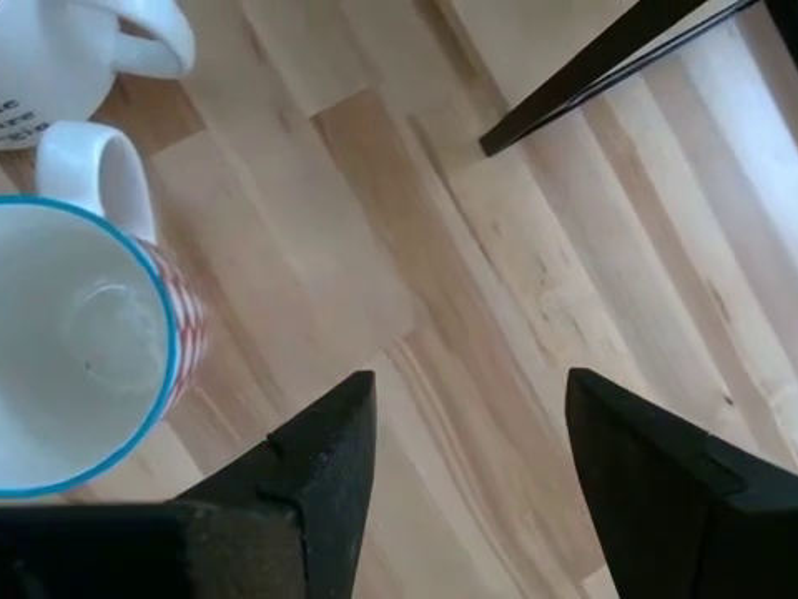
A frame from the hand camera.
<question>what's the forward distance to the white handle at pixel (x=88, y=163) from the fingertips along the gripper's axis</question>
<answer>7.2cm.</answer>
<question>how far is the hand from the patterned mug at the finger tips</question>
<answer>21.4cm.</answer>
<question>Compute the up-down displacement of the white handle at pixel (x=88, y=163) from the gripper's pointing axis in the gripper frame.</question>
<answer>3.7cm up.</answer>
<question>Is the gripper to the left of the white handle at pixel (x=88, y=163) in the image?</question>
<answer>No.</answer>
